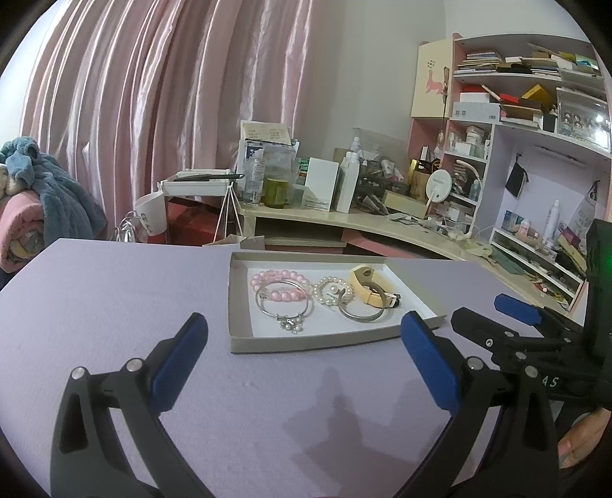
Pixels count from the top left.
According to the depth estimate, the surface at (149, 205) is 52.1 centimeters from the camera.
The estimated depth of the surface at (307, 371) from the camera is 21.6 centimeters.
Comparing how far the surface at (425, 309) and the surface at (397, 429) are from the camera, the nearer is the surface at (397, 429).
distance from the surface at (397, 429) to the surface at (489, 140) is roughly 114.0 centimeters
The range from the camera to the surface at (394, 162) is 111.1 centimeters.
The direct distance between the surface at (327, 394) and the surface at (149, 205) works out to 60.4 centimeters.
